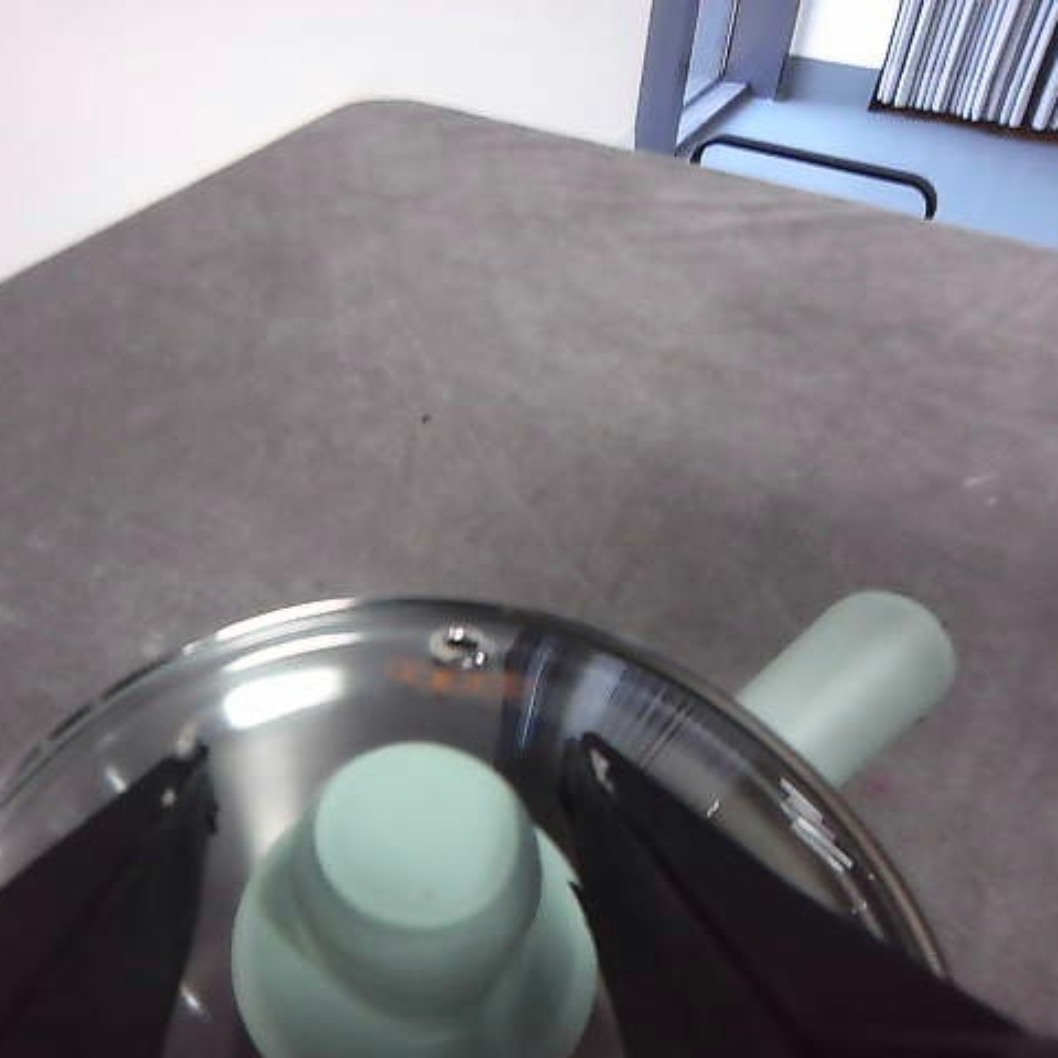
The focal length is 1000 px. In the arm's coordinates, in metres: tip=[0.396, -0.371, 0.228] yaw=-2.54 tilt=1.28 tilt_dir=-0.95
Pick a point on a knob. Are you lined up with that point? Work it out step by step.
Knob: at (417, 884)
Where the gripper would land if it went straight down: (400, 806)
Error right in the image ≈ 0.003 m
Error up in the image ≈ -0.010 m
Image right, in the arm's axes = (cos(yaw), sin(yaw)) = (cos(-2.54), sin(-2.54)) = (-0.824, -0.566)
Image up, in the arm's axes = (-sin(yaw), cos(yaw)) = (0.566, -0.824)
Move = error right · image right + error up · image up = 0.003 · (-0.824, -0.566) + (-0.010) · (0.566, -0.824) = (-0.008, 0.007) m
Goal = tip + move = (0.396, -0.371) + (-0.008, 0.007) = (0.388, -0.364) m
Distance to move = √((-0.008)² + 0.007²) = 0.011 m
Lined up (within 0.02 m)? 0.011 < 0.02, so yes
